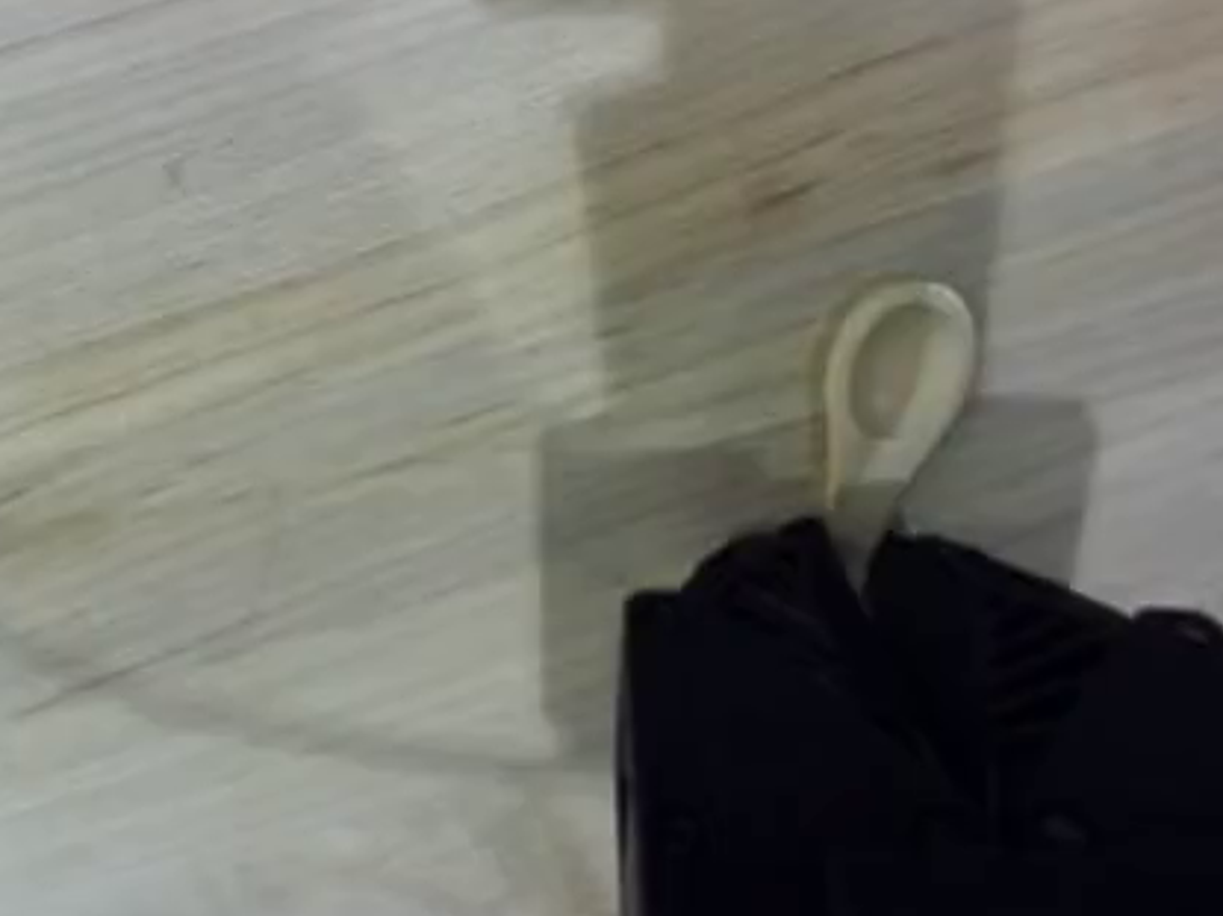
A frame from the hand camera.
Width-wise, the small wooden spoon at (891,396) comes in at 2.7cm.
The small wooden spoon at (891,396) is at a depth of 19.6cm.
